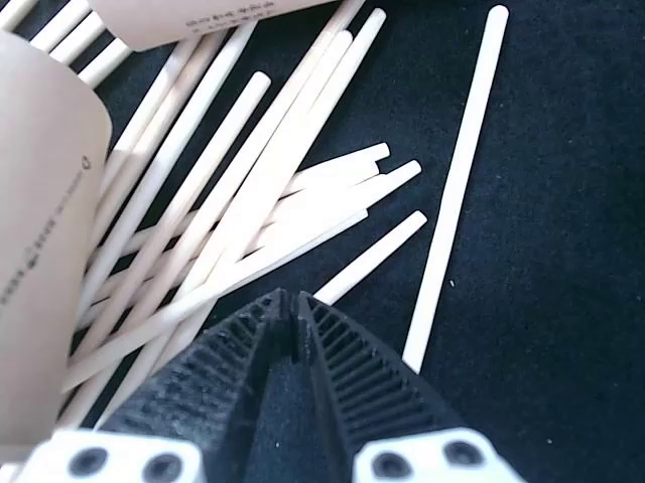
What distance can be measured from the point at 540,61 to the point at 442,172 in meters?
0.05

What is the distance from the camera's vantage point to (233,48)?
0.487 feet

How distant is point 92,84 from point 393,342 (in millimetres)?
130

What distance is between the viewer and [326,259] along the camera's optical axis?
14.6 cm

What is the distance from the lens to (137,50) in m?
0.15

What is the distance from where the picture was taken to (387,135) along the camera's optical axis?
0.489 ft

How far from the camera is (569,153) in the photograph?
0.478ft

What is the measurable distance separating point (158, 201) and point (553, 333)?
0.436 ft

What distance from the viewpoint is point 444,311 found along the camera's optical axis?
0.14 metres

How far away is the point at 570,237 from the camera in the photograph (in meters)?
0.14

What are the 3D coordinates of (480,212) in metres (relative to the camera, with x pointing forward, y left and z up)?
(0.146, -0.052, 0.007)

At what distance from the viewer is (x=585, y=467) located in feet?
0.46

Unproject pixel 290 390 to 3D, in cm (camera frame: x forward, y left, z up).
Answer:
(14.7, 0.8, -5.0)

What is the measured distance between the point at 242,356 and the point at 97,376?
0.222 ft

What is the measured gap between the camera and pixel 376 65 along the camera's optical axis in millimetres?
151

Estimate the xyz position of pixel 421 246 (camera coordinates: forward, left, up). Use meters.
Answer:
(0.144, -0.033, -0.003)

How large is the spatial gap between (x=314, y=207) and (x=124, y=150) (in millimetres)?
65

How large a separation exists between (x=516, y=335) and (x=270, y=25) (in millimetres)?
128
